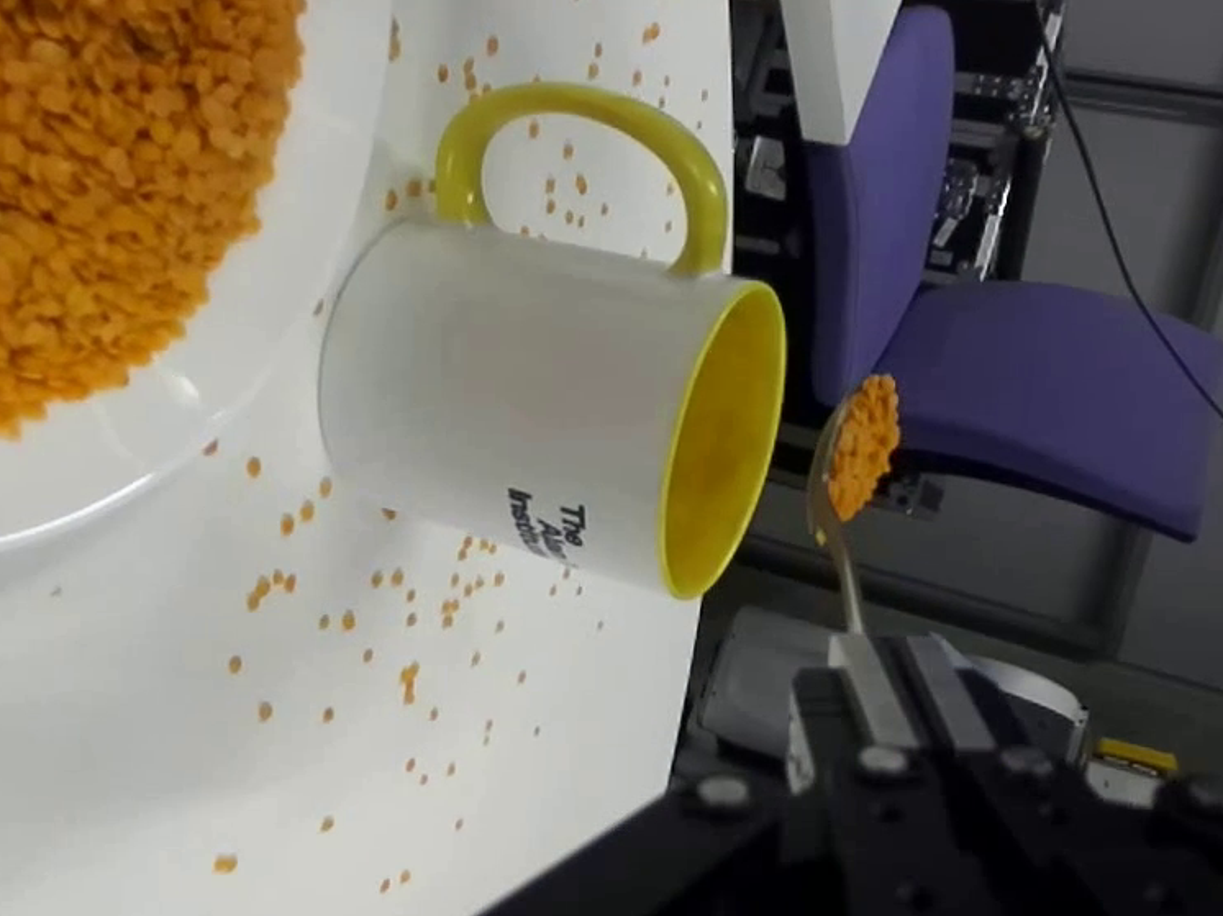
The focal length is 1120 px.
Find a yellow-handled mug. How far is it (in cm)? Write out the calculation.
Location: (548, 374)
Opposite edges: (501, 540), (642, 103)
Size in the image = √((642 - 501)² + (540 - 103)²) = 459 px
Real size ≈ 10.7 cm
Depth = focal length × real size / size in the image = 1120 × 10.7 / 459 = 26.1 cm
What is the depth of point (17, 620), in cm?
21.1
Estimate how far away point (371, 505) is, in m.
0.313
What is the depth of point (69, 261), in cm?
18.4
